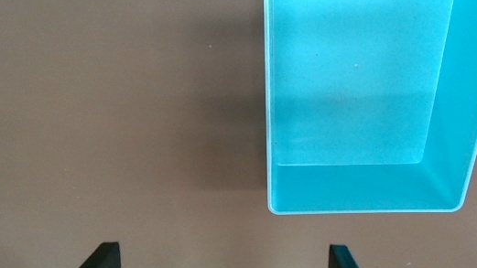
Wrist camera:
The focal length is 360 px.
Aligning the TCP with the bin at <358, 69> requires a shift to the right.
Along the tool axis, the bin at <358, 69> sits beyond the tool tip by 31.2 cm.
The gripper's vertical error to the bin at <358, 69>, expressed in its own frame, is 9.8 cm up.
